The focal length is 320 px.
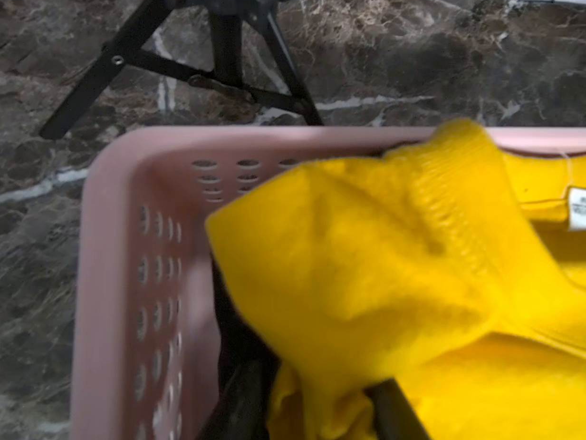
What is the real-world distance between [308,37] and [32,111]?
0.16 metres

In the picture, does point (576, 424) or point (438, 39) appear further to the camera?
point (438, 39)

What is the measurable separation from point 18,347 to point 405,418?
172 millimetres

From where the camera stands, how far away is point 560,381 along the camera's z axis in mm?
111

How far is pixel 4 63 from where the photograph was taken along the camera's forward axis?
6.77 inches

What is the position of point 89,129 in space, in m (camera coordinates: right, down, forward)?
(-0.107, -0.045, 0.173)

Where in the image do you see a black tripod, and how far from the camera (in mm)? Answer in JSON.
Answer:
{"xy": [218, 41], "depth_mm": 142}

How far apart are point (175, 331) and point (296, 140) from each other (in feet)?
0.29

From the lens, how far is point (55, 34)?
0.583ft

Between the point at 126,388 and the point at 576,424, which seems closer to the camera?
the point at 126,388

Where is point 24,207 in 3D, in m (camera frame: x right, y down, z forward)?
(-0.130, -0.006, 0.165)

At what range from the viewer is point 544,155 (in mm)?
118

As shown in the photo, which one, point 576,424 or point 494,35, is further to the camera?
point 494,35

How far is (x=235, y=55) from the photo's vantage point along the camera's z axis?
15.2cm

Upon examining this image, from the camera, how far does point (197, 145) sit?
0.328 feet

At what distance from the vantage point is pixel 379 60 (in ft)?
0.68

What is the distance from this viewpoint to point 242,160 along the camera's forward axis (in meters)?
0.11

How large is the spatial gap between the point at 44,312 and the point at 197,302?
0.07 m
